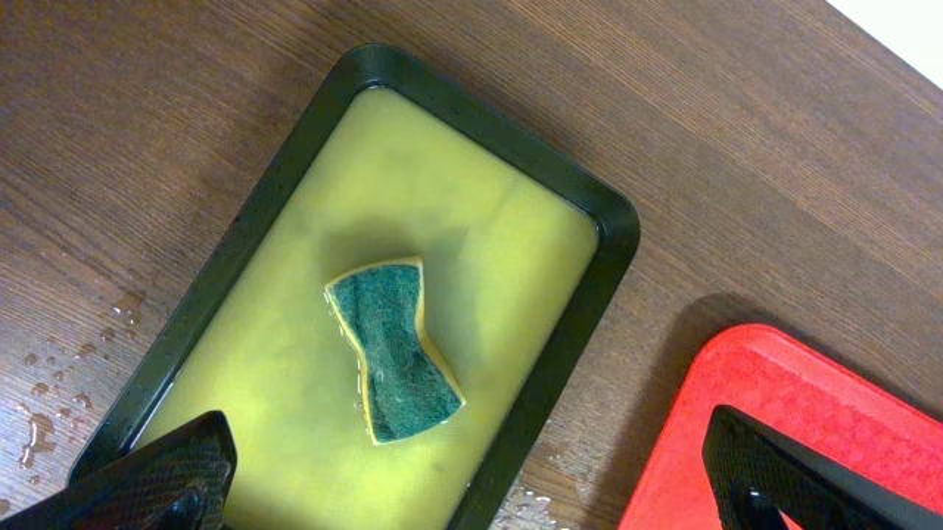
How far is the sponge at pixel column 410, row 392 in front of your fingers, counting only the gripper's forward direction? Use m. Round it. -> 0.12 m from the fingertips.
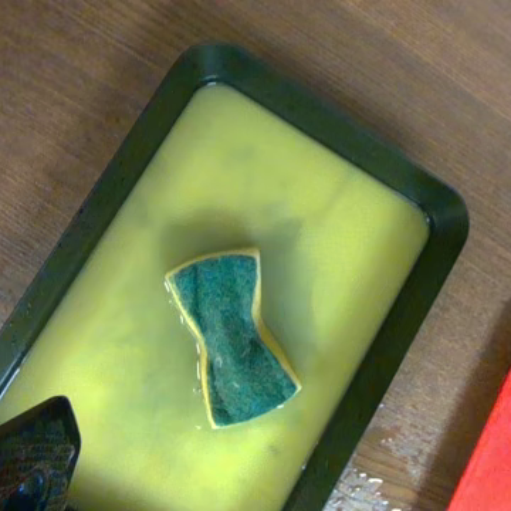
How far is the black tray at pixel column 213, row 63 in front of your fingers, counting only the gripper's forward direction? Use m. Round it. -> 0.21 m from the fingertips.
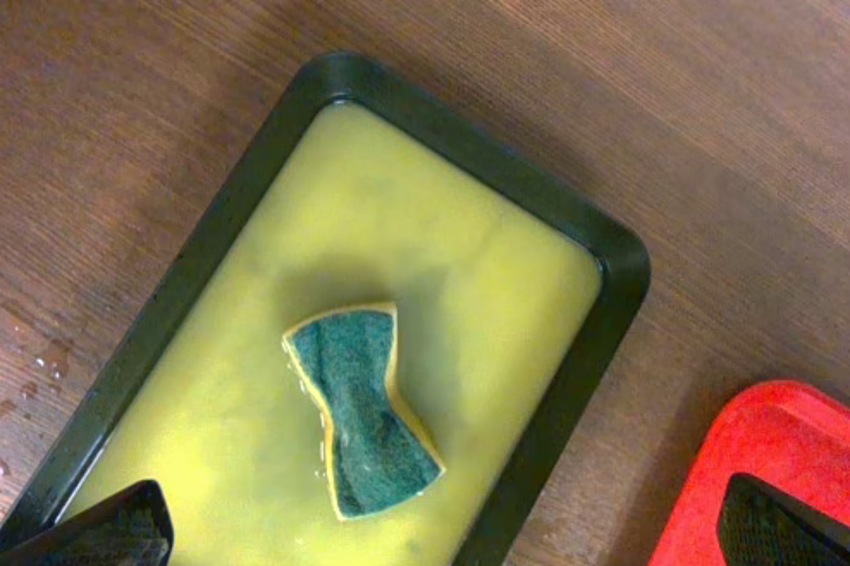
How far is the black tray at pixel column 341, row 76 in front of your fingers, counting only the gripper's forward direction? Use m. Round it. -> 0.21 m from the fingertips.
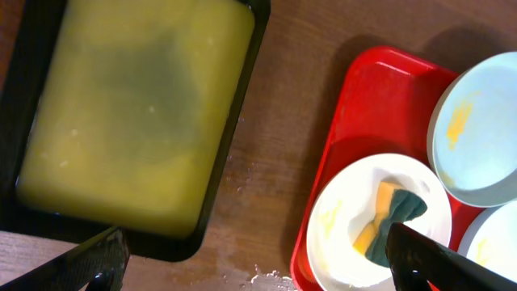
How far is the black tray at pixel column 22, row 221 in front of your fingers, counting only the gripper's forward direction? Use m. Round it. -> 0.11 m from the fingertips.
